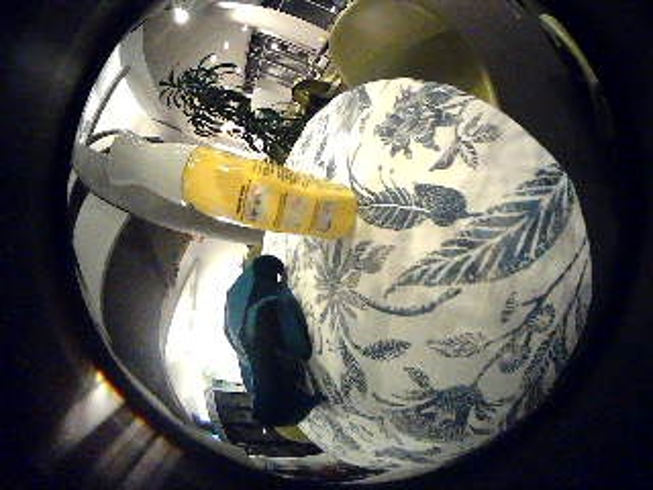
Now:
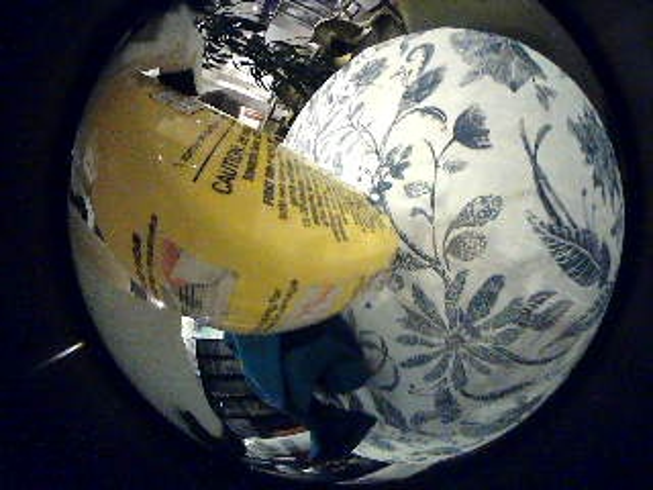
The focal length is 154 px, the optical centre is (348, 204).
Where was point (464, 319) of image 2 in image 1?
[333, 271]
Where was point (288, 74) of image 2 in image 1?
[276, 137]
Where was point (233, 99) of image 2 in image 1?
hidden
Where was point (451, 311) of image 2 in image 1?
[327, 267]
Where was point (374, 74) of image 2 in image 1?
[308, 143]
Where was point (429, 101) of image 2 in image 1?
[321, 157]
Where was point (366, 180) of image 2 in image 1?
hidden
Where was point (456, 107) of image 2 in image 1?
[328, 157]
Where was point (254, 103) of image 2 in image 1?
hidden
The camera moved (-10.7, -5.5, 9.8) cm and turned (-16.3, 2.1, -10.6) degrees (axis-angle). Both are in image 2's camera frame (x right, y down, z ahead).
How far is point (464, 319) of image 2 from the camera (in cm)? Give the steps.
In image 1: (333, 271)
Lens distortion: too large to triangulate
Estimated depth ≈ 6.9 cm
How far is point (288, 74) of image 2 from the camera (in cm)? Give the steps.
In image 1: (276, 137)
Lens distortion: too large to triangulate
Estimated depth ≈ 109.7 cm
